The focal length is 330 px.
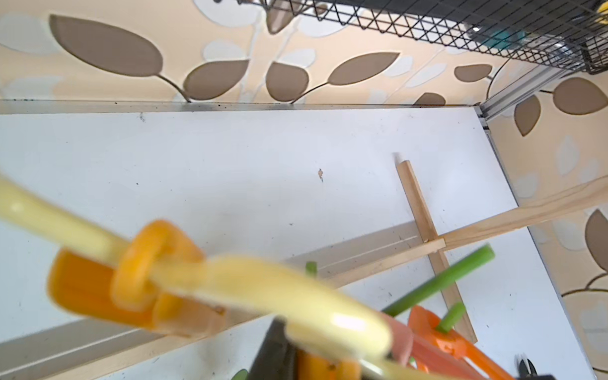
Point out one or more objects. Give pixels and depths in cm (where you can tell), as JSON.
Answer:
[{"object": "matt bare-wood rack", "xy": [597, 194], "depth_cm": 33.2}, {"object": "black metal-wire basket", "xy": [391, 21]}]

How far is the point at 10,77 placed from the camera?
14.35 inches

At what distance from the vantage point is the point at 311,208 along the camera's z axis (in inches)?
19.08

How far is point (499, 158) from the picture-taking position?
0.702 m

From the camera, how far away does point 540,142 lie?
690 mm

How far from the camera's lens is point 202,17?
343 mm

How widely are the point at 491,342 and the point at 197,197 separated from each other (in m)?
0.490

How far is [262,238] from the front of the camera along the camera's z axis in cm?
44.4

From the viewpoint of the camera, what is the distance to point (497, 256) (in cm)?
60.2

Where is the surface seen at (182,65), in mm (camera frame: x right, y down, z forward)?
(-149, -145, 405)

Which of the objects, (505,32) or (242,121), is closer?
(505,32)

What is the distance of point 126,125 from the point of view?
42.1cm

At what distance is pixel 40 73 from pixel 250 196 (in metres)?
0.264

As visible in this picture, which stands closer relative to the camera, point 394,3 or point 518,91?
point 394,3

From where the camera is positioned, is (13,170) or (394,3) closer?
(394,3)

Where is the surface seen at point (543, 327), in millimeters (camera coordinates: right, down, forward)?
(424, 224, 590)

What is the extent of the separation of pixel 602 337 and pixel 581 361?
0.107 metres
